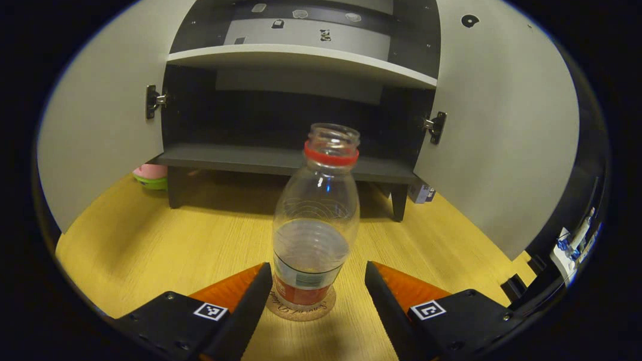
**Question:** Depth comparison between the bottle at 315,221 and the round coaster at 300,315: which is farther?
A) the bottle B) the round coaster
**Answer:** B)

**Question:** Is the gap between the camera and the point at 342,191 smaller than 0.05 m?
A) Yes B) No
**Answer:** B)

**Question:** does the counter at 177,239 exceed 0.41 m in distance from the camera
A) No B) Yes
**Answer:** A)

**Question:** How much distance separates the camera from the point at 177,254?
A) 1.668 m B) 0.846 m C) 0.218 m D) 0.429 m
**Answer:** C)

